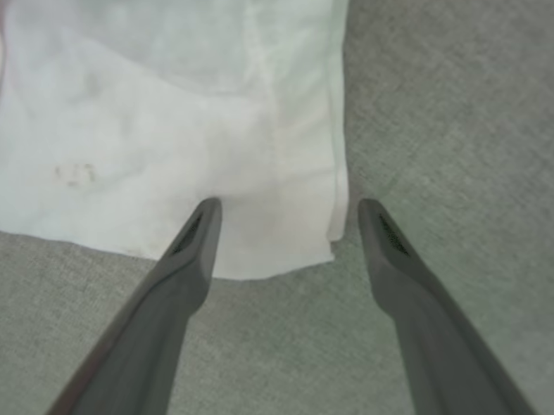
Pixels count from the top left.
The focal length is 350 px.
the depth at the surface at (394,368), in cm?
=> Its depth is about 13.3 cm.
How far is the surface at (455,281) located from the surface at (394,368), in cm?
=> Just about 4.2 cm.
Looking at this photo, is the surface at (73,209) farther from the camera than the surface at (385,402)? Return a boolean.
=> False
